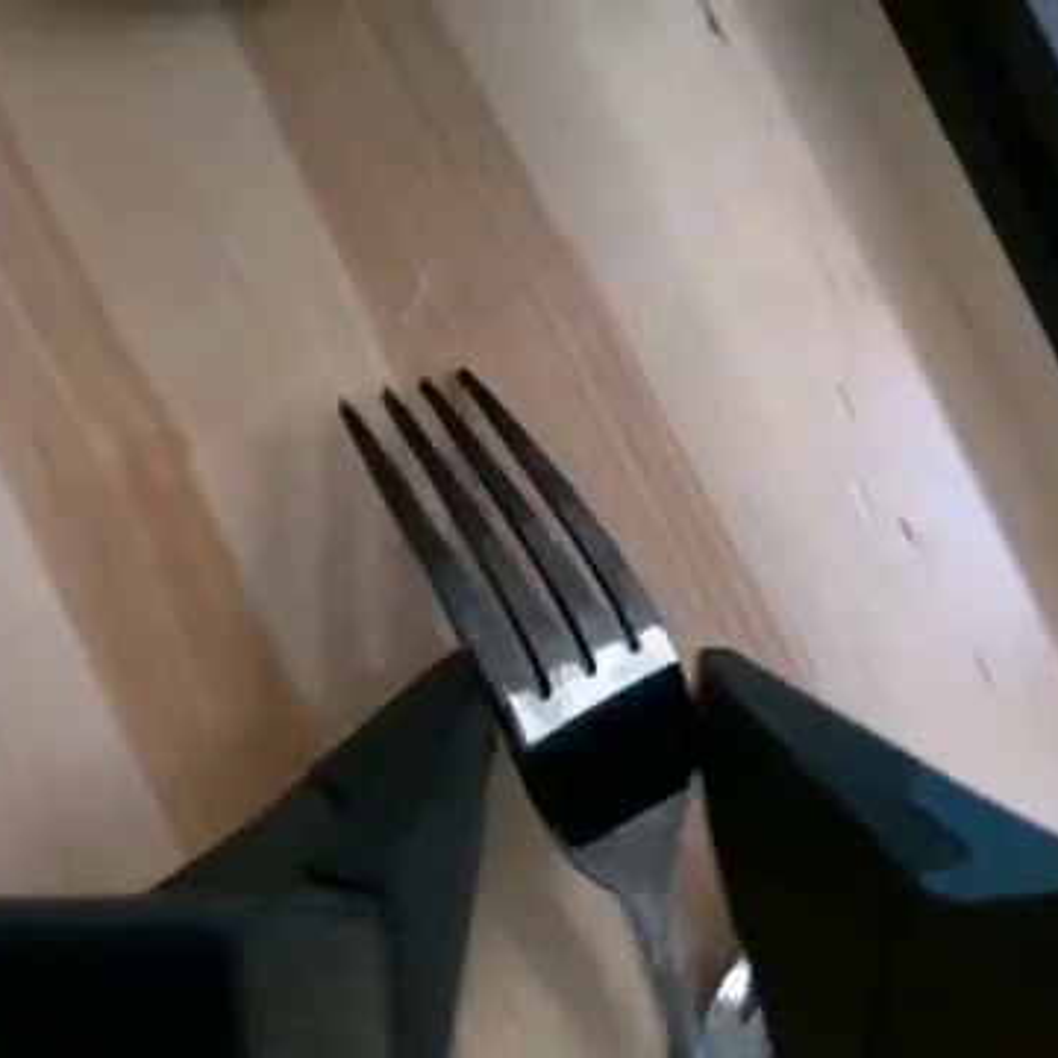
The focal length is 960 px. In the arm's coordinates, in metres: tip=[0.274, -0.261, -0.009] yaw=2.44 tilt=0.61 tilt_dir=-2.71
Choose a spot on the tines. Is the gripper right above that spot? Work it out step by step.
Tines: at (542, 574)
Spot straight below the gripper: (589, 693)
Gap right in the picture ≈ -0.010 m
Gap up in the picture ≈ 0.012 m
Picture right, in the arm's axes = (cos(yaw), sin(yaw)) = (cos(2.44), sin(2.44)) = (-0.764, 0.645)
Picture up, in the arm's axes = (-sin(yaw), cos(yaw)) = (-0.645, -0.764)
Move = gap right × picture right + gap up × picture up = -0.010 × (-0.764, 0.645) + 0.012 × (-0.645, -0.764) = (0.000, -0.016) m
Target = tip + move = (0.274, -0.261) + (0.000, -0.016) = (0.274, -0.277) m
Length of the move = √(0.000² + (-0.016)²) = 0.016 m
Lined up (within 0.02 m)? 0.016 < 0.02, so yes
